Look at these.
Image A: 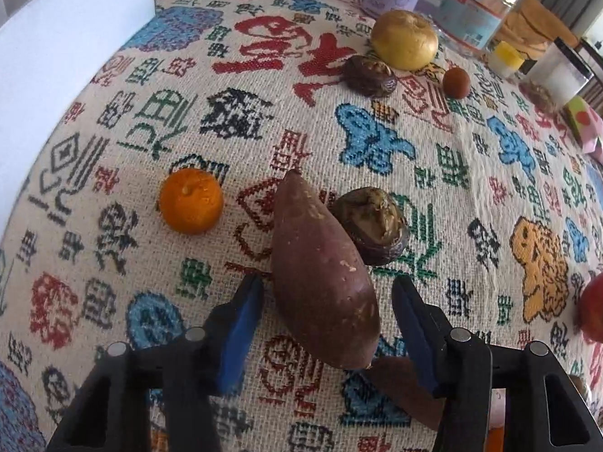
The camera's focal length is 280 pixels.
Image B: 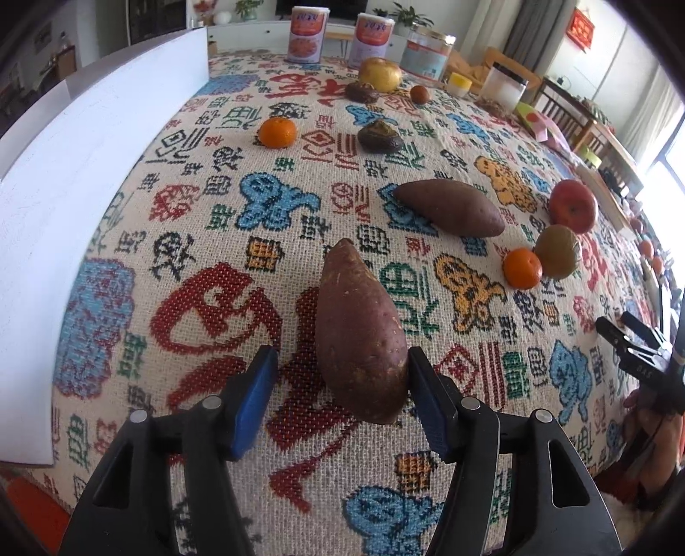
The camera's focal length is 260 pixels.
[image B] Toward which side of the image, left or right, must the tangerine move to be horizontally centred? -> Left.
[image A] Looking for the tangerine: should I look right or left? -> Left.
